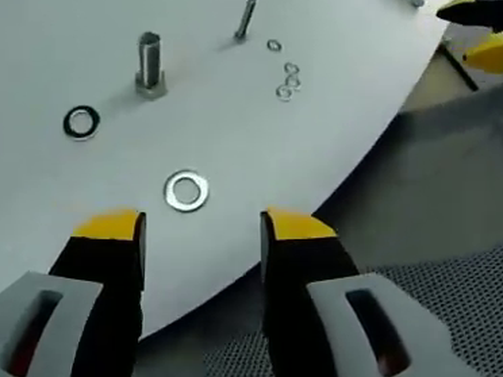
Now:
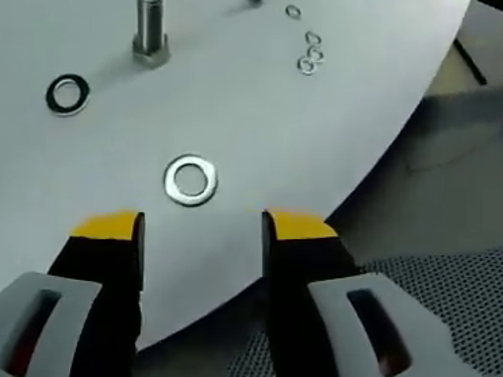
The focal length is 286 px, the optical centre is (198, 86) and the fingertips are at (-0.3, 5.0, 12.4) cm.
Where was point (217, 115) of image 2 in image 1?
[208, 137]
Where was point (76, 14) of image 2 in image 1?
[84, 52]
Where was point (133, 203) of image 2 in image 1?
[135, 207]
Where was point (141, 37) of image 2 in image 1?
[142, 74]
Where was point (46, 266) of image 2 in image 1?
[48, 267]
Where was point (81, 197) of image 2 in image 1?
[94, 208]
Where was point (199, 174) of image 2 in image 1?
[193, 186]
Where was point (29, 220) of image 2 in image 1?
[47, 229]
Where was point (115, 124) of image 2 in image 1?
[122, 147]
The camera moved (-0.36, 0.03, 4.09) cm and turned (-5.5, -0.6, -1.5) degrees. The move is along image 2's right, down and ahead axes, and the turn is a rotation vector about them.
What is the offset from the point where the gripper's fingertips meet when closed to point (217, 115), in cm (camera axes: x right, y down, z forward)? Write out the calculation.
Match in image 1: (208, 137)
Lens distortion: small
With the camera's turn undone = (208, 137) rotated by (5.5, 0.6, 1.5) degrees = (210, 109)
Disparity in x = 210 - 217 = -7 px, too small to triangulate
Estimated depth ≈ 21.4 cm
Right of the camera = (x - centre x) × depth / focal length = (217 - 198) × 21.4 / 286 = 1.4 cm
Down from the camera = (y - centre y) × depth / focal length = (115 - 86) × 21.4 / 286 = 2.2 cm
Offset = (right, down, depth) - fingertips = (1.4, 2.2, 21.4) - (-0.3, 5.0, 12.4) = (1.7, -2.8, 9.0) cm
If I closed now, would that point be between the fingertips? no
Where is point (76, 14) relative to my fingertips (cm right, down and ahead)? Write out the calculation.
Match in image 1: (84, 52)
Lens distortion: too large to triangulate
Estimated depth ≈ 24.5 cm
Right of the camera ≈ -11.5 cm
Down from the camera ≈ -6.8 cm
Offset = (right, down, depth) - fingertips = (-11.5, -6.8, 24.5) - (-0.3, 5.0, 12.4) = (-11.2, -11.8, 12.1) cm
If I closed now, would that point be between the fingertips? no
